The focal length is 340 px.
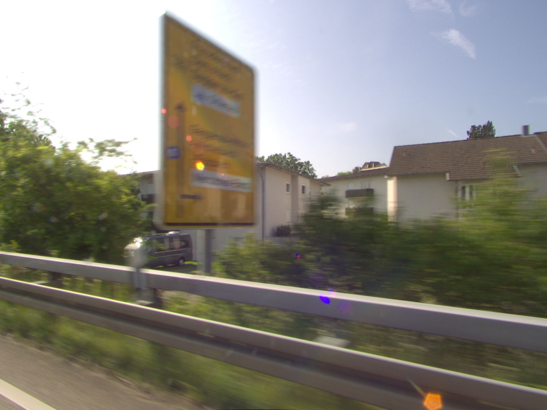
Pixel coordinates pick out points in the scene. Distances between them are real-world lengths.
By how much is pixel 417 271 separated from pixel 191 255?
24.8 m

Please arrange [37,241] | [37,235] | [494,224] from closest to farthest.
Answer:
[494,224] → [37,235] → [37,241]

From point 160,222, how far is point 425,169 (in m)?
25.1

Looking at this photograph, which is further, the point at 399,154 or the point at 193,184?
the point at 399,154

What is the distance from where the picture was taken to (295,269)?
5305 mm

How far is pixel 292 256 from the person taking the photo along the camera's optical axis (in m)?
5.63

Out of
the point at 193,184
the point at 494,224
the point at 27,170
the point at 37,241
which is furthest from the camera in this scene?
the point at 27,170

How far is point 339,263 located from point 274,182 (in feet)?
87.6

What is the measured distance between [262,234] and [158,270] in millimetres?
9282

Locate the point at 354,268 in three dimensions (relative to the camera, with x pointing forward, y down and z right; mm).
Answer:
(4724, 844, 1124)

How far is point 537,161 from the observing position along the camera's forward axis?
2315 centimetres

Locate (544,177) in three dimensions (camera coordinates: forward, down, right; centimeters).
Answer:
(2333, -172, 1799)

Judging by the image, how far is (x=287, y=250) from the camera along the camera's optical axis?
5290mm

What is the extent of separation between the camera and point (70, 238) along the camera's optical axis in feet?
22.3

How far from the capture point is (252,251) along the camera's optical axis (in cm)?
2960

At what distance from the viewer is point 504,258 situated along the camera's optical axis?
156 inches

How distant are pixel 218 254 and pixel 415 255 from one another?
27824mm

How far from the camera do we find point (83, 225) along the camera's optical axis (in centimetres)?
732

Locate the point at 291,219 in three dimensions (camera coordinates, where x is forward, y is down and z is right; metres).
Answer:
(34.54, 1.45, 1.76)

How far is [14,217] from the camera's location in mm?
6777

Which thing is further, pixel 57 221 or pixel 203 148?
pixel 57 221

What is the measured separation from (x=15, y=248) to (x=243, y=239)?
932 inches

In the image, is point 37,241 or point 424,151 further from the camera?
point 424,151
